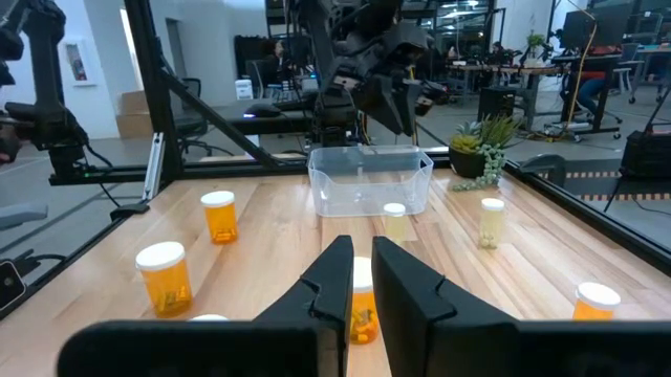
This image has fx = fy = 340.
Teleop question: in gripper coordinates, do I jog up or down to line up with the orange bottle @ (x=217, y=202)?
Down.
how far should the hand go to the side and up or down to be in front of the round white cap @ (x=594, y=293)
Right by 7.6 inches, down by 4.4 inches.
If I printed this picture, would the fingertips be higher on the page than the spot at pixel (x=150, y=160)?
No.
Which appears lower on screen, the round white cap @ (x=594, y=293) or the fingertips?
The round white cap @ (x=594, y=293).
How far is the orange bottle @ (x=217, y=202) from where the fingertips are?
15.4 inches.
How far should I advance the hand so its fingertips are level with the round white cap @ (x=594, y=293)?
4.8 inches.
